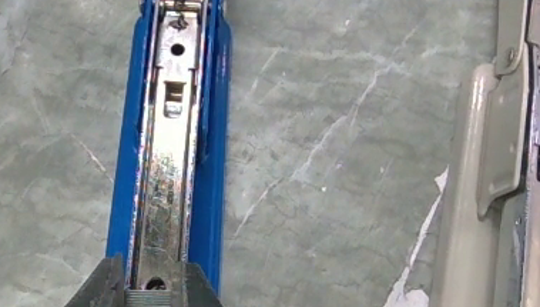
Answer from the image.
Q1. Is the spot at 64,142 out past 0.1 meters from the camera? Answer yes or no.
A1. yes

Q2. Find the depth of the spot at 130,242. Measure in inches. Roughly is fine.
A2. 6 inches

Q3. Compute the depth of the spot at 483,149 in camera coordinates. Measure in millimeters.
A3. 199 millimeters

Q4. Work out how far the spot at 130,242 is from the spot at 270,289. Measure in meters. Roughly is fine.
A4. 0.05 meters

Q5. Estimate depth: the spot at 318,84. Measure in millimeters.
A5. 210 millimeters

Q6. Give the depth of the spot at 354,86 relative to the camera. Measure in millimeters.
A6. 212 millimeters

